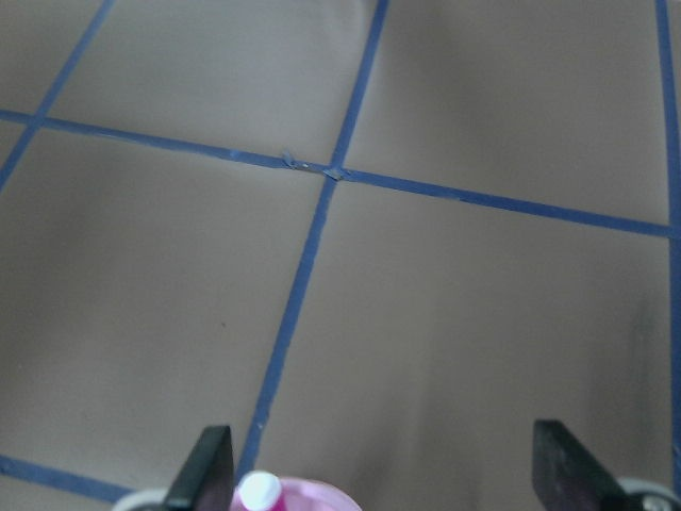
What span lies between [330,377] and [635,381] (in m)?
0.186

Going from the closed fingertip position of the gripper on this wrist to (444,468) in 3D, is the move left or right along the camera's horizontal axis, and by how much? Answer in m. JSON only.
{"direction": "right", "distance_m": 0.047}

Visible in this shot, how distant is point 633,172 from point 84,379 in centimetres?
40.1

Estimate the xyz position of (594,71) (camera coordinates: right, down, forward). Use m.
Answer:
(0.203, -0.148, 0.398)

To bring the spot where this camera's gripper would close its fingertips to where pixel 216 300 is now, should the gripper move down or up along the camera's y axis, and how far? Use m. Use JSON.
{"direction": "up", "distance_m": 0.028}

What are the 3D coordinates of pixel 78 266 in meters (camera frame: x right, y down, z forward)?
(-0.183, 0.008, 0.342)

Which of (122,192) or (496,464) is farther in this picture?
(122,192)

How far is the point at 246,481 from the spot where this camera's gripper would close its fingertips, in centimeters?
5.7

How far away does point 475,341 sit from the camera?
0.313 meters

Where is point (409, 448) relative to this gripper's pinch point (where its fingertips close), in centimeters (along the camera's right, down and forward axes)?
(2.7, 5.5, 12.9)

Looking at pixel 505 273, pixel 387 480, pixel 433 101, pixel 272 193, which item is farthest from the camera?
pixel 433 101

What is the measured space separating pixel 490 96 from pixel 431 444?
26.5cm

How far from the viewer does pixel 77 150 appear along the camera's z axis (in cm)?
38.1

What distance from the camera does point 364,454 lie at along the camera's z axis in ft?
0.947

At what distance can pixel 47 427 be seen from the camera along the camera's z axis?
0.983ft

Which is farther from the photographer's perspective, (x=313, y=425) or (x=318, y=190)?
(x=318, y=190)

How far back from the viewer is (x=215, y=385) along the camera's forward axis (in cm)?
30.7

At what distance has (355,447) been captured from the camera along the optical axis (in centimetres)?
29.0

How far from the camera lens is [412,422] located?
0.295 m

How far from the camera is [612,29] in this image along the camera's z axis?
41.6cm

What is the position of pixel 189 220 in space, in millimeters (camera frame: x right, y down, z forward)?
(-109, -25, 354)

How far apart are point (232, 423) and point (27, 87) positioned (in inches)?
12.96

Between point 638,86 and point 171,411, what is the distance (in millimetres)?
419

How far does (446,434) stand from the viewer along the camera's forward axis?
0.957 ft

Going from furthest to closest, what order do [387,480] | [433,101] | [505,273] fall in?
[433,101] > [505,273] > [387,480]

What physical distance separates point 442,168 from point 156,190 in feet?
0.691

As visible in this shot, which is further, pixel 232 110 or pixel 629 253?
pixel 232 110
